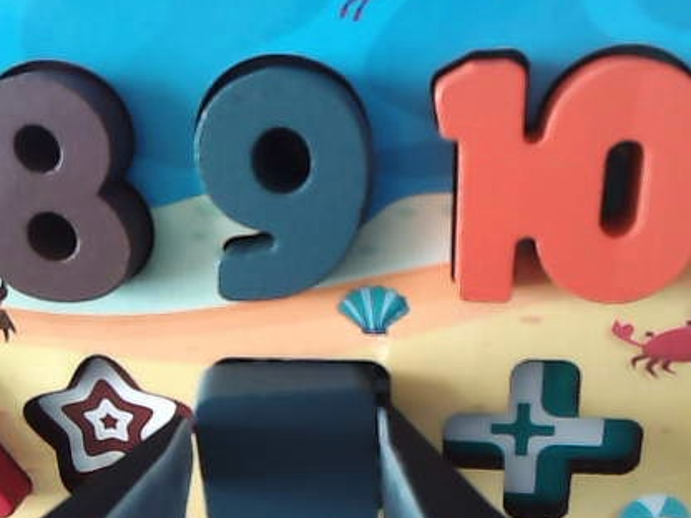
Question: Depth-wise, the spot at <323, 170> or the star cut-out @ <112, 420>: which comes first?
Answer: The spot at <323, 170>.

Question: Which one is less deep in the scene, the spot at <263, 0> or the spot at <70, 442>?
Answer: The spot at <263, 0>.

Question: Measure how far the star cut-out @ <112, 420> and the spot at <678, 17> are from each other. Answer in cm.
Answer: 13.9 centimeters.

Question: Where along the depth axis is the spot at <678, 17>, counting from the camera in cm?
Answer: 12.9 centimeters.

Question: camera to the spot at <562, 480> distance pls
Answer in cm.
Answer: 16.4 centimeters.

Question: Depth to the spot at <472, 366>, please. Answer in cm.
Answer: 15.5 centimeters.

